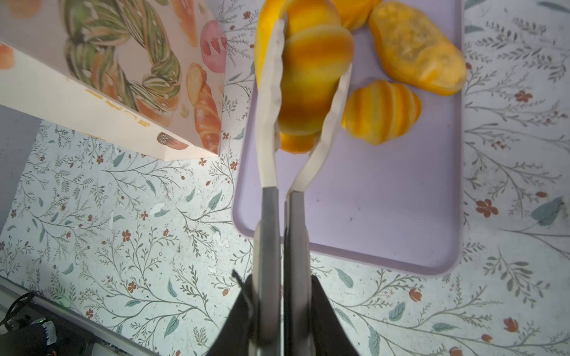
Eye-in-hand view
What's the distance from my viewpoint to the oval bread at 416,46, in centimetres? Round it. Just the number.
23

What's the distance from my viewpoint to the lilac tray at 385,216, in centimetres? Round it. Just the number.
24

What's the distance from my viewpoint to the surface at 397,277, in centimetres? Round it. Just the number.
22

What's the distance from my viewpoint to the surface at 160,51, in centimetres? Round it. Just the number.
21

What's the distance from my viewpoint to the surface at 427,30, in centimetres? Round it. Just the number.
22

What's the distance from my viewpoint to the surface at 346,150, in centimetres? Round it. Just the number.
26

